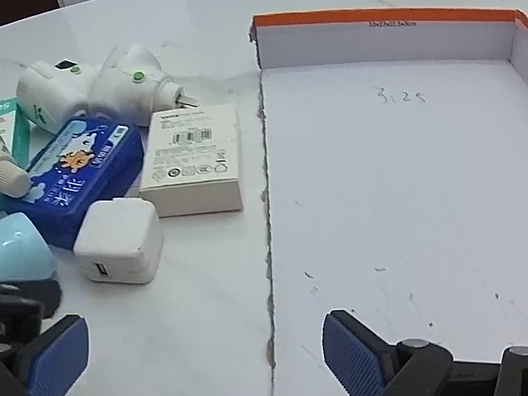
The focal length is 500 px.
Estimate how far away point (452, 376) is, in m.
0.082
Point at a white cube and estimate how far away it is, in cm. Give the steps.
Position in the image: (120, 239)
Opposite edges: (76, 237), (162, 242)
Span in pixels = sqrt((162 - 76)^2 + (242 - 237)^2) = 86 px
True span: about 4.7 cm
Depth = focal length * true span / span in pixels = 500 * 4.7 / 86 = 27.3 cm
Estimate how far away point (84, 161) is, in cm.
30.3
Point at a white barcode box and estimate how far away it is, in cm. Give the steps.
Position in the image: (193, 143)
Opposite edges: (143, 165), (239, 156)
Span in pixels = sqrt((239 - 143)^2 + (165 - 156)^2) = 96 px
True span: about 5.8 cm
Depth = focal length * true span / span in pixels = 500 * 5.8 / 96 = 30.2 cm
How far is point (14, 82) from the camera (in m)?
0.465
